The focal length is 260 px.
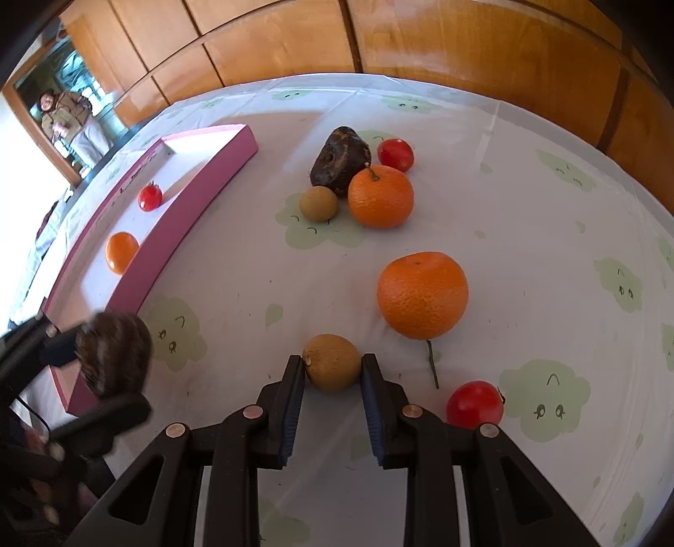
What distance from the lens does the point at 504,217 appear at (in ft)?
0.466

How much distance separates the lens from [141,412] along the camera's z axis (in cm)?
7.4

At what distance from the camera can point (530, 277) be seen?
4.81 inches

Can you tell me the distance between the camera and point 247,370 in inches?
5.20

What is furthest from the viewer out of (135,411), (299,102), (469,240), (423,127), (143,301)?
(299,102)

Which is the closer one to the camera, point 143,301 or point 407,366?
point 407,366

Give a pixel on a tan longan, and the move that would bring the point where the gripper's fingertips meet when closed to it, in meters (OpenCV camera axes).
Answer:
(330, 365), offset (-0.002, -0.006, -0.022)

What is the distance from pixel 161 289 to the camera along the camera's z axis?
0.557 ft

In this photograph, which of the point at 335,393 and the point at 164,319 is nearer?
the point at 335,393

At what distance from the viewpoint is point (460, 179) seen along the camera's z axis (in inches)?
6.37

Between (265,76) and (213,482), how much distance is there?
612 millimetres

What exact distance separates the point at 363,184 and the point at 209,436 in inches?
5.43

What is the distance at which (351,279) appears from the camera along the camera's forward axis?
0.475 feet

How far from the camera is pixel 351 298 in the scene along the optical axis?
5.50 inches

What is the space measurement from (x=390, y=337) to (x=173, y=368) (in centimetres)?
13.4

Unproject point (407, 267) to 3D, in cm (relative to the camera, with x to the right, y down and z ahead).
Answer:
(3.2, -1.1, 10.7)

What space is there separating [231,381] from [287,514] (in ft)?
0.261

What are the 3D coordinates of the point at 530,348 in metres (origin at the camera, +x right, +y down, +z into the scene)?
(0.107, 0.029, 0.107)
